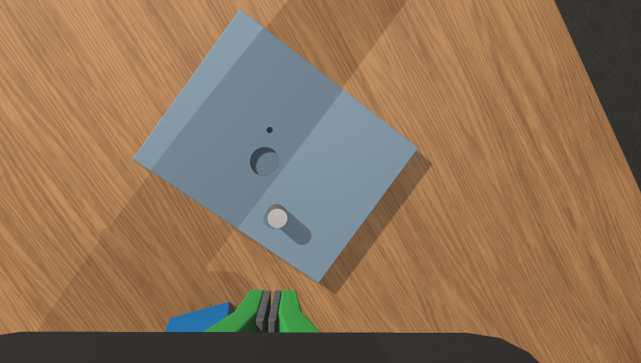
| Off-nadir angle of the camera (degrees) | 12 |
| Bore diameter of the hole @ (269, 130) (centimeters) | 0.5 |
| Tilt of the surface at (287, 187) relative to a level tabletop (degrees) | 0 |
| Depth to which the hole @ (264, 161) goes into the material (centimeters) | 0.4 |
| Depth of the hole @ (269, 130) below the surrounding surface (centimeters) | 0.6 |
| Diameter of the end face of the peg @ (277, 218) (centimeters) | 1.4 |
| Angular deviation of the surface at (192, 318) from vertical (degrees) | 0 |
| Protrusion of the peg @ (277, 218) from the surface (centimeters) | 1.7 |
